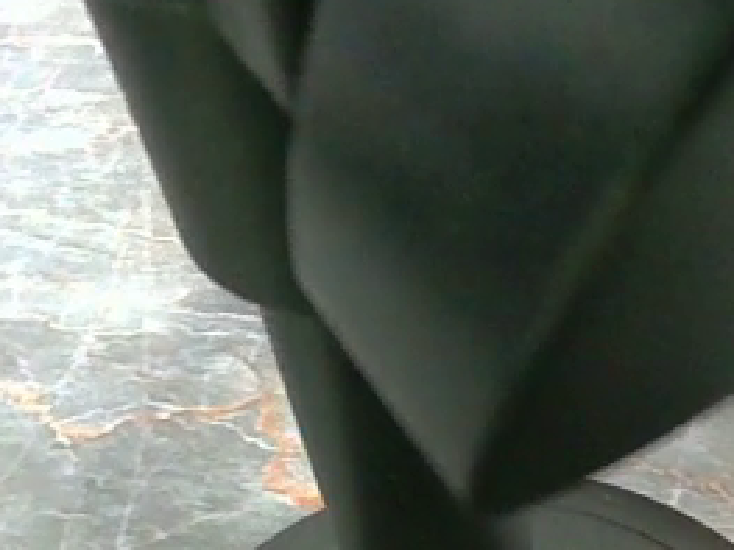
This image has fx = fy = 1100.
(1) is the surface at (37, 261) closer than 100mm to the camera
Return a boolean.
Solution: false
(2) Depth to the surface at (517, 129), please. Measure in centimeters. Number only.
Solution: 4.7
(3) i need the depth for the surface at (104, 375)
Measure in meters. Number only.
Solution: 0.216
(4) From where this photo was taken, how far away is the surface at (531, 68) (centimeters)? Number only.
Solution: 4.6
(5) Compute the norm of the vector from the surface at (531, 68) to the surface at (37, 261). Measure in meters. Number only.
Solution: 0.210
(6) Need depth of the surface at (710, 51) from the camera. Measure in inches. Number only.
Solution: 1.6
